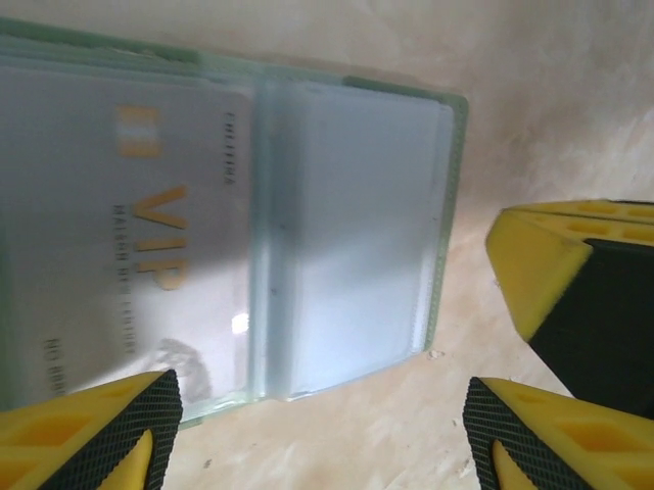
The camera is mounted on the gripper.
- Guess how far the spot at (408, 117) is from the lens.
- approx. 135 mm
- The spot at (47, 153) vs the spot at (203, 374): is the first one nearer the camera?
- yes
- Depth estimate for the spot at (189, 51), please.
- approx. 98 mm
